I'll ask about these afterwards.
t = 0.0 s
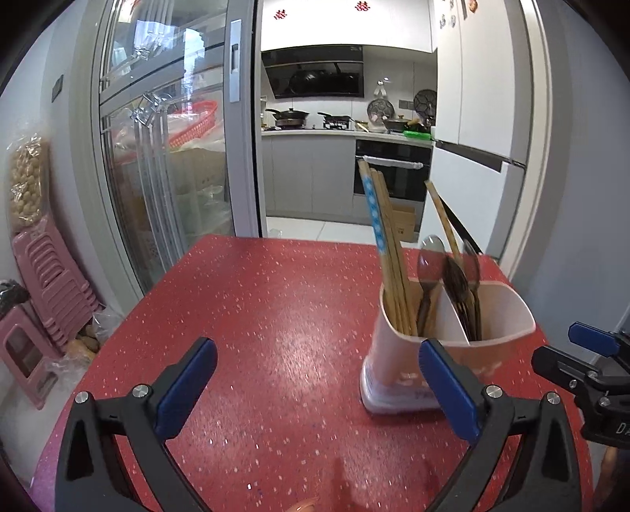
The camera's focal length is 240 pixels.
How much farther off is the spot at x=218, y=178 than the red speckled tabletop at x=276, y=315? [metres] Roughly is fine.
0.21 m
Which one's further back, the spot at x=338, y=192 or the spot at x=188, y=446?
The spot at x=338, y=192
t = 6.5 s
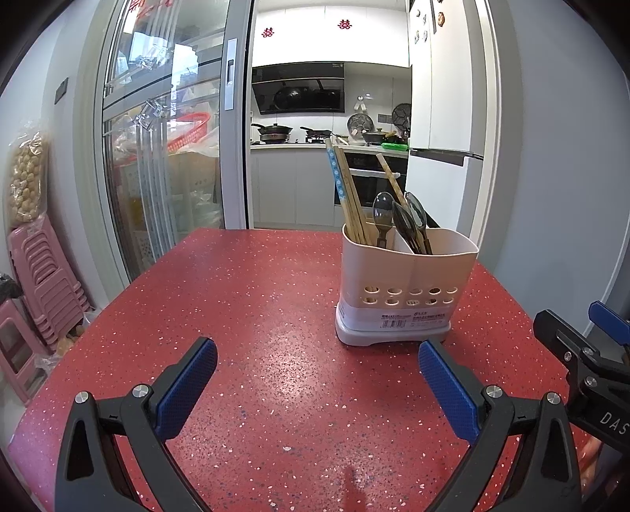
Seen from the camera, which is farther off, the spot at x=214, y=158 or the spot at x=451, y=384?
The spot at x=214, y=158
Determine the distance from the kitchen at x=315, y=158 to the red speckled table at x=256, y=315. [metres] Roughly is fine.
1.85 m
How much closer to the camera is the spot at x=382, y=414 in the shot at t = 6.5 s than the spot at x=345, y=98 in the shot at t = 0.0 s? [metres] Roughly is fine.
1.68 m
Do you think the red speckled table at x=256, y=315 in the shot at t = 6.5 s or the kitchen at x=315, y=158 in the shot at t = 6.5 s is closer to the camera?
The red speckled table
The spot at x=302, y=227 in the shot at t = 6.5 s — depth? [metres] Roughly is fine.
2.10 m
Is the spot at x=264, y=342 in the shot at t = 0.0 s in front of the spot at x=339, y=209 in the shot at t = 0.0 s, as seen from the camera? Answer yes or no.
Yes
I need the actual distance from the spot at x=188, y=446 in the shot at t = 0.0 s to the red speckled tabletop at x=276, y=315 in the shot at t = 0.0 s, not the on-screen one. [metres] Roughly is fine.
0.17 m
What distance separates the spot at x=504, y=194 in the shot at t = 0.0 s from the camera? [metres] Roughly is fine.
0.45 m
